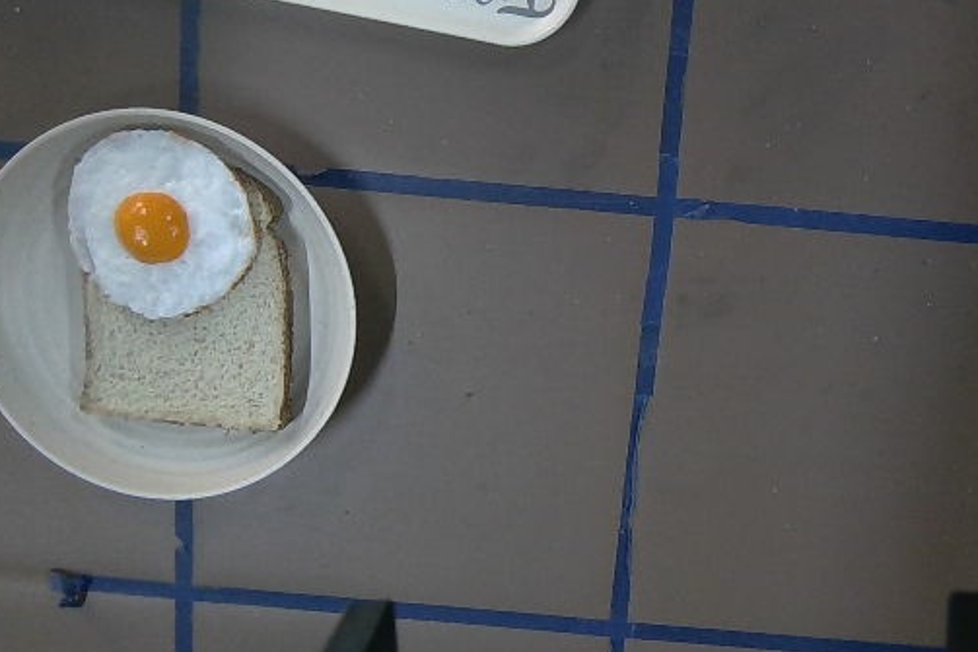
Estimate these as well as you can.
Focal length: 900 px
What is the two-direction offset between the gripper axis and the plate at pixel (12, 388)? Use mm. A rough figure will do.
315 mm to the left, 26 mm down
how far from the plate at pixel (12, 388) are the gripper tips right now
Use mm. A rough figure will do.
437 mm
